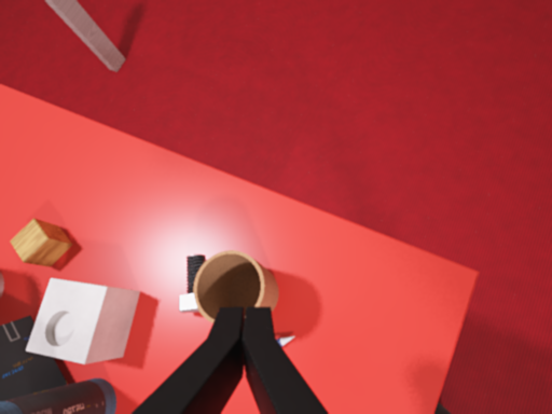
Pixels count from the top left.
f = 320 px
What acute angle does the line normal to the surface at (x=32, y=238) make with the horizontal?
90°.
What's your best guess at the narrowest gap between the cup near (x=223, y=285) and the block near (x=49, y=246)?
19 centimeters.
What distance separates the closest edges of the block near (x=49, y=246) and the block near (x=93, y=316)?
5 centimeters.
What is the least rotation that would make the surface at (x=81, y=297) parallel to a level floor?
0°.
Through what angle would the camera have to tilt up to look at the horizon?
68°.
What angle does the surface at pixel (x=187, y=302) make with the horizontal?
0°.
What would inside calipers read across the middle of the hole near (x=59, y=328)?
3 centimeters.
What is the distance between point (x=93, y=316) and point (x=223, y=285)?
11 centimeters.
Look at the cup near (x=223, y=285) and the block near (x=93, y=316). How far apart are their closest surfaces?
9 centimeters.
